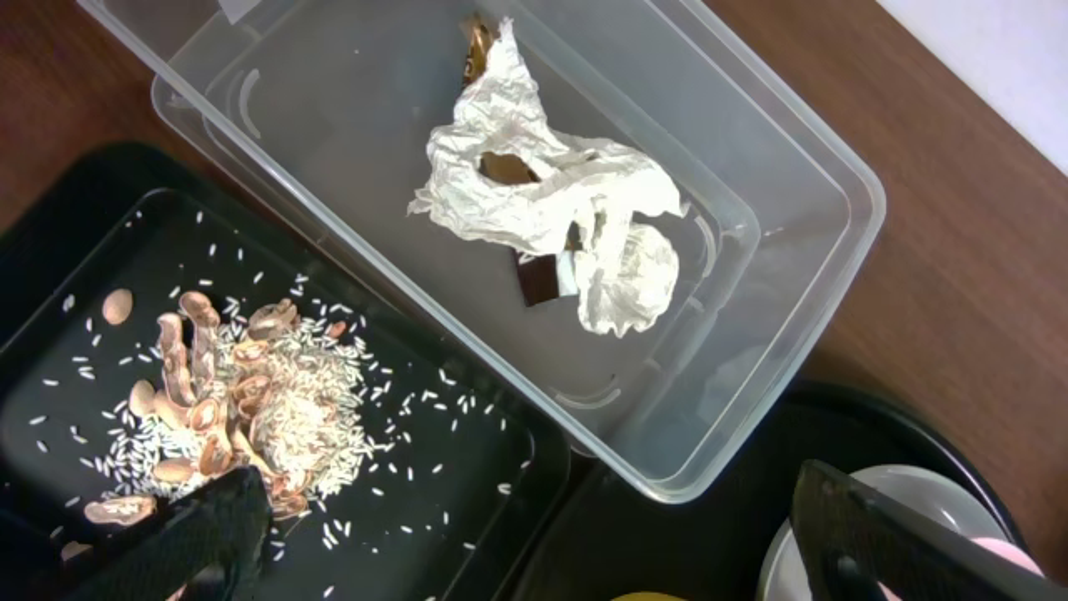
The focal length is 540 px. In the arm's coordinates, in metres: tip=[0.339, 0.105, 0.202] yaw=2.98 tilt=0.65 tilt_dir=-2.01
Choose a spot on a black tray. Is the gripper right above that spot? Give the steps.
Black tray: pixel (112, 234)
Going straight down, the gripper lands at: (453, 423)
Error right in the image: about -0.175 m
Error up in the image: about 0.094 m
Image right, in the arm's axes = (cos(yaw), sin(yaw)) = (cos(2.98), sin(2.98)) = (-0.987, 0.161)
Image up, in the arm's axes = (-sin(yaw), cos(yaw)) = (-0.161, -0.987)
Move = error right * image right + error up * image up = -0.175 * (-0.987, 0.161) + 0.094 * (-0.161, -0.987) = (0.158, -0.121) m
Target = tip + move = (0.339, 0.105) + (0.158, -0.121) = (0.497, -0.016) m
Length of the move = sqrt(0.158^2 + (-0.121)^2) = 0.199 m
Lined up (within 0.02 m)? 0.199 >= 0.02, so no
